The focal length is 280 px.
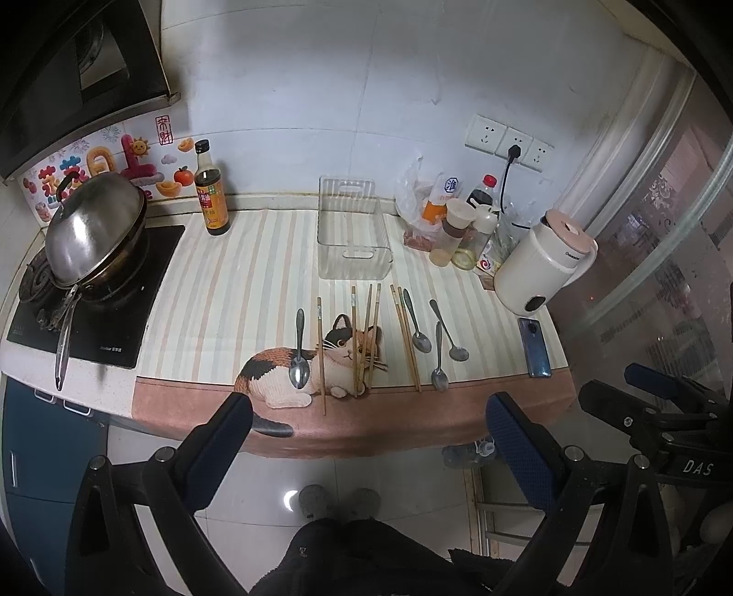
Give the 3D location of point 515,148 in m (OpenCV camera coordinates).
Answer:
(0.381, -0.414, 0.561)

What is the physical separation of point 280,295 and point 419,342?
30.0cm

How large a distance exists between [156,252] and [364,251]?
21.08 inches

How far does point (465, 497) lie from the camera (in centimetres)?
107.3

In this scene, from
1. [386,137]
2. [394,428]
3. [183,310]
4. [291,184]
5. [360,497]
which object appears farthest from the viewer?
[360,497]

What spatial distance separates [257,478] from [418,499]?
713mm

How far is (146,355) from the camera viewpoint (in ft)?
1.403

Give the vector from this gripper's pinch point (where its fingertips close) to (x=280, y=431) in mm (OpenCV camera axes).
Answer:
(-144, 166, 288)

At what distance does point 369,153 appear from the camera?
60.2cm

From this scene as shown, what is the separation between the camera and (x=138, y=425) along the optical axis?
1.229ft

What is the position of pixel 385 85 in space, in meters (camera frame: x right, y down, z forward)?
(0.040, -0.472, 0.451)

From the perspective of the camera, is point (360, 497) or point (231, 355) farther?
point (360, 497)

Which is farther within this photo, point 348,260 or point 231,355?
point 348,260

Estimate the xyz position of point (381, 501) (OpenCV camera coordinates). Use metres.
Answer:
(0.062, 0.834, 1.018)

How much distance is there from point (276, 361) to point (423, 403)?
10.95 inches

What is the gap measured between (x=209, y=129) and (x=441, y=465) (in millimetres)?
1517

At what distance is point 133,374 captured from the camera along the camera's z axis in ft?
1.311

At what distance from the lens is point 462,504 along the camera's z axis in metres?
1.049

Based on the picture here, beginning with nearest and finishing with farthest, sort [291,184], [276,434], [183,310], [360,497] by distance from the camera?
[276,434] < [183,310] < [291,184] < [360,497]

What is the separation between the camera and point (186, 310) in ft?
1.640

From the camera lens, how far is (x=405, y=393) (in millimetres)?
494

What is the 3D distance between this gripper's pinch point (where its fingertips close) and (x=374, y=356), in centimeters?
39.4

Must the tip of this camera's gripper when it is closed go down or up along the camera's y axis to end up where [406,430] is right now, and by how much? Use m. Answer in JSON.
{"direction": "down", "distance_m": 0.177}

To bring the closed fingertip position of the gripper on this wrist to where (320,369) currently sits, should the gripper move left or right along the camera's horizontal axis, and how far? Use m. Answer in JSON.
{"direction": "left", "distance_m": 0.082}

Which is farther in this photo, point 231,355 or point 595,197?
point 595,197

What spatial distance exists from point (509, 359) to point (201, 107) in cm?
90.3

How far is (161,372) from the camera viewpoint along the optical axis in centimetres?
42.1
